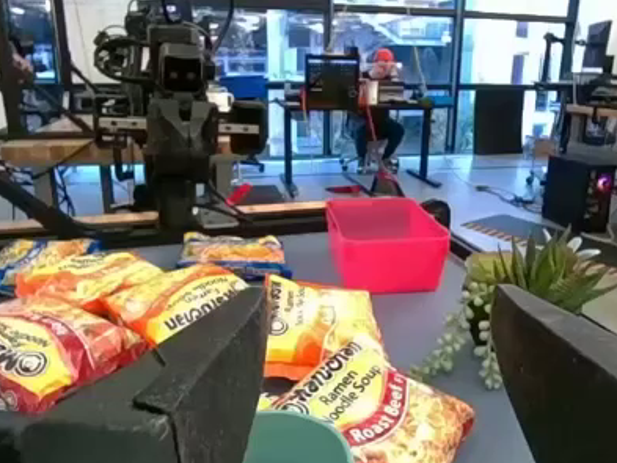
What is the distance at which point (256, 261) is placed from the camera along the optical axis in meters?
0.59

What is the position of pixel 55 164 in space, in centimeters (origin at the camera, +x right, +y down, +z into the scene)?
(-52.8, -14.2, 111.5)

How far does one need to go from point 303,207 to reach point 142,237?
22.6 centimetres

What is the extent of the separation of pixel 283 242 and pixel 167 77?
0.25m

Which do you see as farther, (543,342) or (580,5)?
(580,5)

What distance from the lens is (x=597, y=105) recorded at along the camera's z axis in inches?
91.24

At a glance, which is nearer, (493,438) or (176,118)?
(493,438)

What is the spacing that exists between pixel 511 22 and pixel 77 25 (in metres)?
2.34

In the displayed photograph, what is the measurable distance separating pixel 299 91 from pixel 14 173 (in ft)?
4.84

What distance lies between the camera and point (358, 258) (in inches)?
21.72

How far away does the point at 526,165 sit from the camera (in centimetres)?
322.2

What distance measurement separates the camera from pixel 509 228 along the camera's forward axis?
2303 millimetres

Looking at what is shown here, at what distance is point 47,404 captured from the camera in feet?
1.16

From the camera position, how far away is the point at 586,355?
7.2cm

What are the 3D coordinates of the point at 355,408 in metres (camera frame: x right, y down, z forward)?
(0.028, 0.103, 0.303)

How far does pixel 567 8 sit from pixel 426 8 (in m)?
0.93

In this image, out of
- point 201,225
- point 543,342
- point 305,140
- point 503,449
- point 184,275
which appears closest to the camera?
point 543,342

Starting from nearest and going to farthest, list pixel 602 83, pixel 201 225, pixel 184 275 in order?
1. pixel 184 275
2. pixel 201 225
3. pixel 602 83

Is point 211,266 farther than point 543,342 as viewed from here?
Yes

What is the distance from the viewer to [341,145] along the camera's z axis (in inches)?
116.01

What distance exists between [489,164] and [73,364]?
10.312 ft

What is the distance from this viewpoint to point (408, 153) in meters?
2.96

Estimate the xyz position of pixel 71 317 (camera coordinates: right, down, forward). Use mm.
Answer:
(-180, 66, 407)
